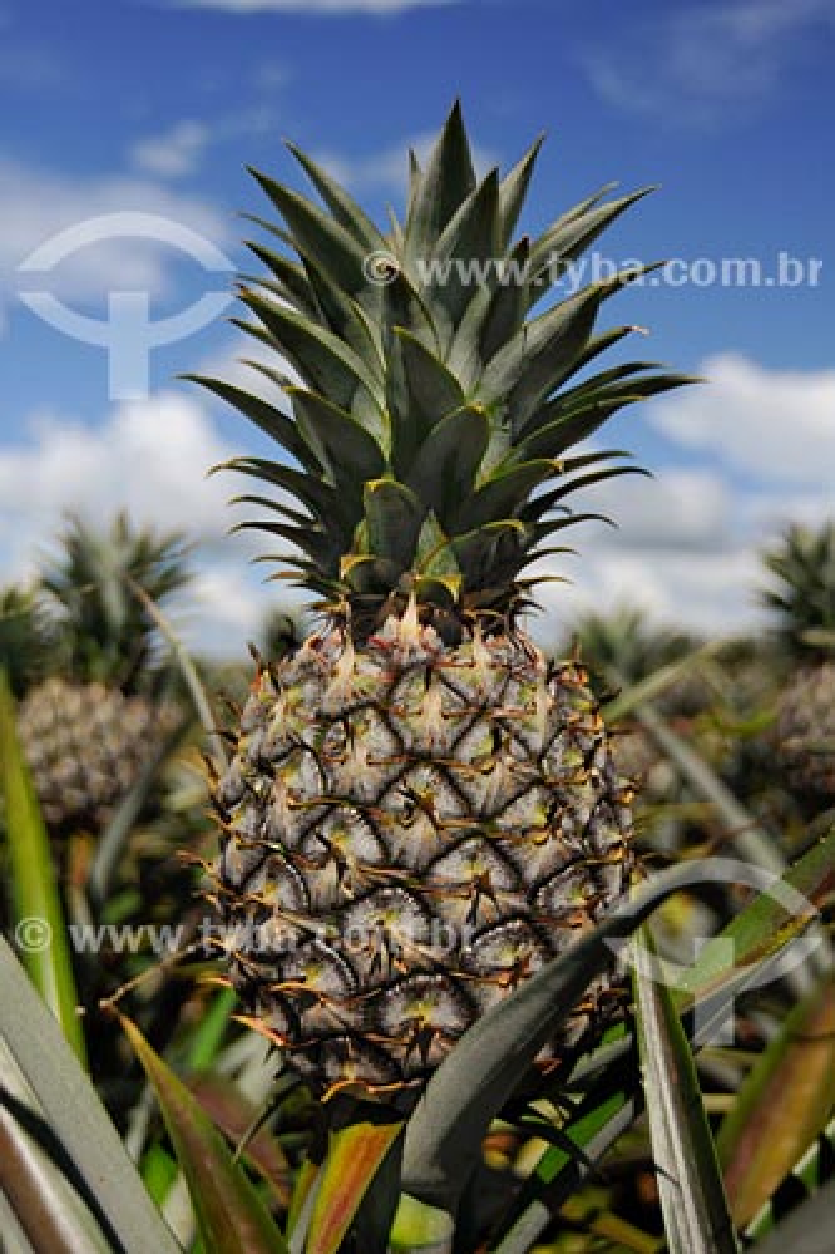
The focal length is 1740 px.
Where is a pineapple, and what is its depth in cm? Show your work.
Pixel: (417, 625)
Endpoints: (402, 1099), (455, 114)
Span in pixels = √((455 − 402)² + (1099 − 114)²) = 986 px
Physical span ≈ 29.1 cm
Distance = focal length × physical span / span in pixels = 1740 × 29.1 / 986 = 51.4 cm
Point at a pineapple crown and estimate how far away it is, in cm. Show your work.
Pixel: (430, 387)
Endpoints: (394, 608), (460, 111)
Span in pixels = √((460 − 394)² + (608 − 111)²) = 501 px
Physical span ≈ 15.2 cm
Distance = focal length × physical span / span in pixels = 1740 × 15.2 / 501 = 52.8 cm
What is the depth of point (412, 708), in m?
0.503
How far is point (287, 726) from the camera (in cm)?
50.9
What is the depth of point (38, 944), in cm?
54.9
